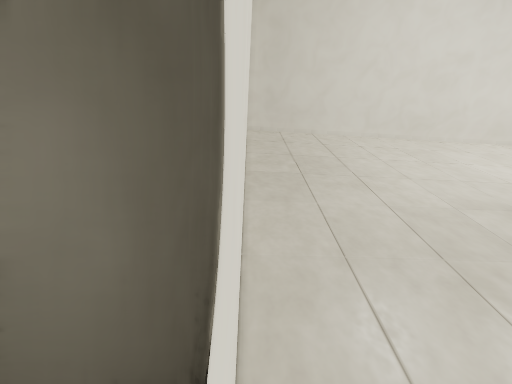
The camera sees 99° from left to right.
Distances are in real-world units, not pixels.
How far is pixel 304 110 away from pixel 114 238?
13.266 feet

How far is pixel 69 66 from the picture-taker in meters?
0.124

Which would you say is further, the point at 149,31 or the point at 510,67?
the point at 510,67

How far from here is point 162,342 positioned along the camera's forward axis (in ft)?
0.973

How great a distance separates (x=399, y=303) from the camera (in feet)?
3.329

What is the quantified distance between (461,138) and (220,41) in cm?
528.9

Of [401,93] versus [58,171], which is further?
[401,93]

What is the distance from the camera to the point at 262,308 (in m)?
0.950

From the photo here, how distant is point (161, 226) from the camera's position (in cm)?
27.4

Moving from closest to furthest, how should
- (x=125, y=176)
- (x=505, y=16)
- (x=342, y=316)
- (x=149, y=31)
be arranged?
(x=125, y=176) < (x=149, y=31) < (x=342, y=316) < (x=505, y=16)

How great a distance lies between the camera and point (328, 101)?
3758 millimetres

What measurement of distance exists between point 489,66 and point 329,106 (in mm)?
2614

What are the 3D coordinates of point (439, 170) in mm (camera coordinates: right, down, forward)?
(2256, -264, 2678)

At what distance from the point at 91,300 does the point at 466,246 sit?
196.7cm

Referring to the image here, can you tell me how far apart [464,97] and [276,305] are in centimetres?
500.3

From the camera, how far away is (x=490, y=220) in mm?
1719

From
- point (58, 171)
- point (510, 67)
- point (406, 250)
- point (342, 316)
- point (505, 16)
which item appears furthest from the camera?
point (510, 67)

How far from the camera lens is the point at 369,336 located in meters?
0.874

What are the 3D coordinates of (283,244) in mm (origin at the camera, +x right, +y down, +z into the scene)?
(167, 318, 1319)

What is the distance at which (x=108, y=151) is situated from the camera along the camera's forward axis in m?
0.162

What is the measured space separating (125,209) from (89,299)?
2.78 inches

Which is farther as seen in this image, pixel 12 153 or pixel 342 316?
pixel 342 316

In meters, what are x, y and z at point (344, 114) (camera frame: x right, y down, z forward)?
(1.571, -1.376, 3.868)
